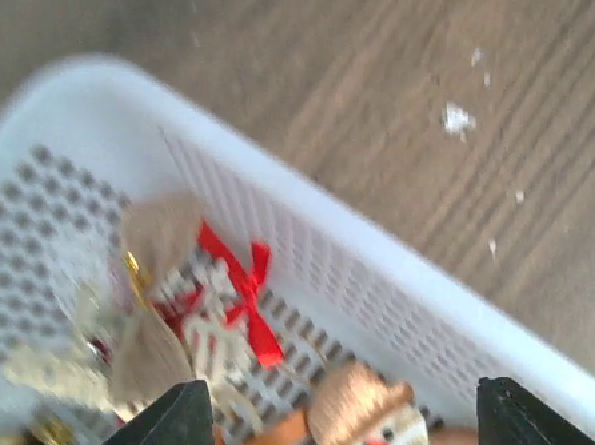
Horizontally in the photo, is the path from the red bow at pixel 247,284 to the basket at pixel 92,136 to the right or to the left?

left

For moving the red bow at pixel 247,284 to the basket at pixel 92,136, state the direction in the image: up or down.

up

